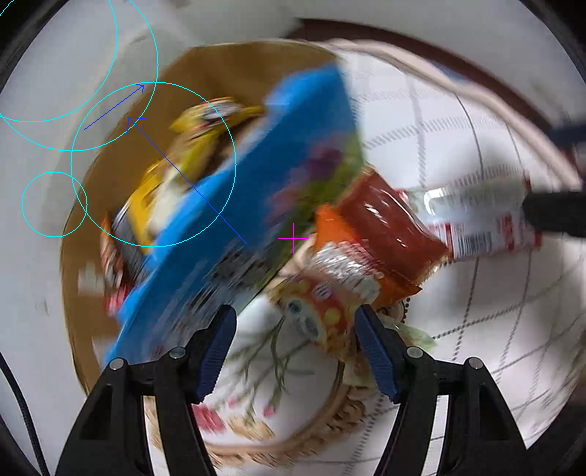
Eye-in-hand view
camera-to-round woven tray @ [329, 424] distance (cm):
15.7
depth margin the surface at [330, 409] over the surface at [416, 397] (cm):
10.5
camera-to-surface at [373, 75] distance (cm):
21.6
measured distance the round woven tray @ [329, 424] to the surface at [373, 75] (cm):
39.5
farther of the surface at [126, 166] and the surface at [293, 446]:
surface at [126, 166]
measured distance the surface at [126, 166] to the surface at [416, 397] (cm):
34.7
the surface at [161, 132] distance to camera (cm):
22.6
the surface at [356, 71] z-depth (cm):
22.6
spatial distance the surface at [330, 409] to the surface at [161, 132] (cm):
35.9
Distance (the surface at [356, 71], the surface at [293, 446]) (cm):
44.1
